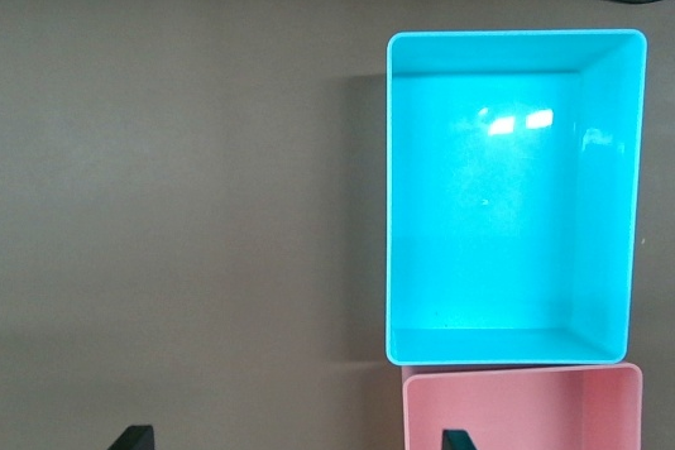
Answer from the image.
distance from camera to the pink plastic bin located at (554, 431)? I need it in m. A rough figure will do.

Approximately 0.60 meters

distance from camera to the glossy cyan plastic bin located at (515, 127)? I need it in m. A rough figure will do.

Approximately 0.56 meters

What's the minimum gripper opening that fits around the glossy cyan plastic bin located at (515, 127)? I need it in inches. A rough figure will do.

Approximately 10 inches

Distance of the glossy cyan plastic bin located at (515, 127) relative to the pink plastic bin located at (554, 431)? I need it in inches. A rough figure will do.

Approximately 15 inches

